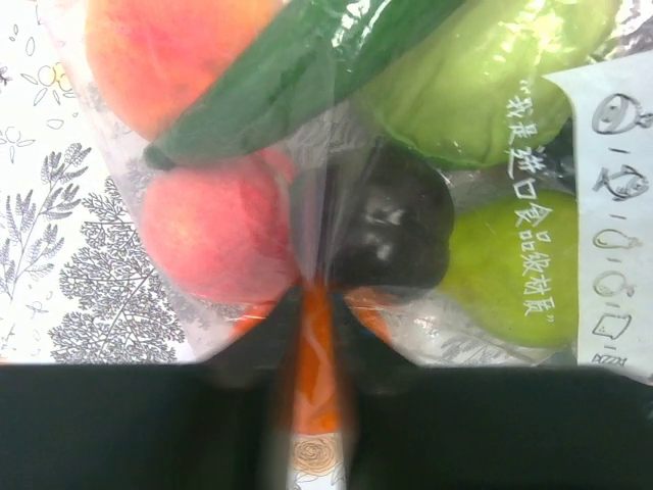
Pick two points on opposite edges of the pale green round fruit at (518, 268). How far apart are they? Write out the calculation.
Real size ≈ 4.1 cm
Edges: (449, 268), (576, 268)
Apparent size = 576 − 449 = 127 px
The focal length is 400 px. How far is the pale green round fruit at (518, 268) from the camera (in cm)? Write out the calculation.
Distance from the camera = focal length × real size / apparent size = 400 × 4.1 / 127 = 12.9 cm
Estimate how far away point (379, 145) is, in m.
0.137
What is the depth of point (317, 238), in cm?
13.9
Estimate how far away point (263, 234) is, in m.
0.147
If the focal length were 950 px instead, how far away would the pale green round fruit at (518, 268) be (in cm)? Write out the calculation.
Distance from the camera = focal length × real size / apparent size = 950 × 4.1 / 127 = 30.7 cm
